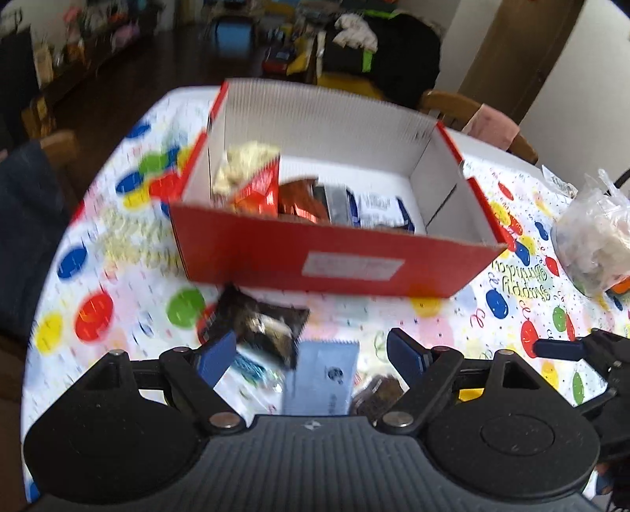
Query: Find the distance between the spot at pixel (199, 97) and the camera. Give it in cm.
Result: around 45.0cm
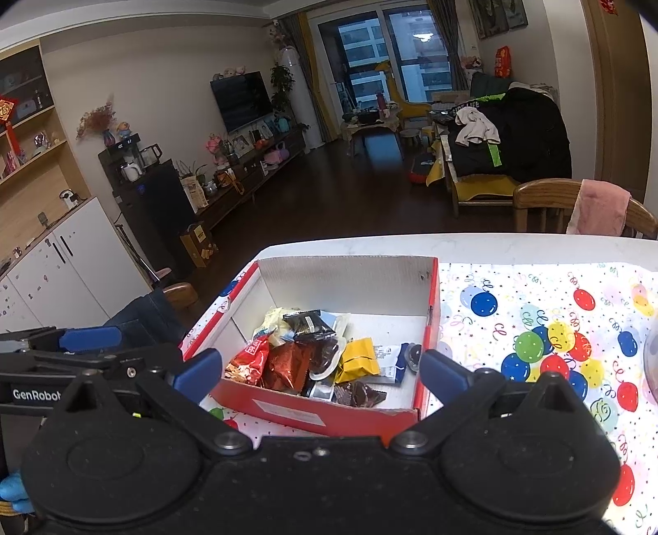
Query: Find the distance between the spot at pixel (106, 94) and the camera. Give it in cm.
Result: around 173.0cm
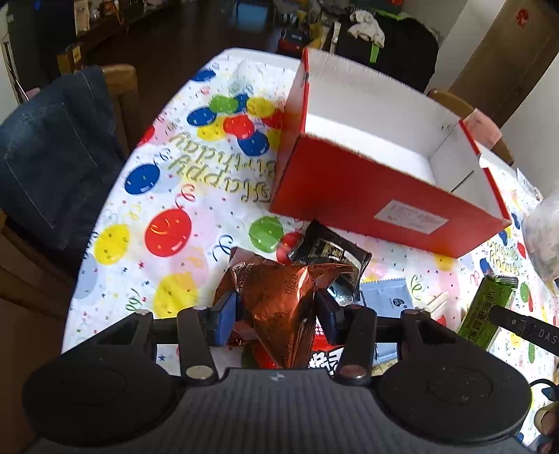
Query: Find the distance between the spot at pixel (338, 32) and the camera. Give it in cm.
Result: around 139.9cm
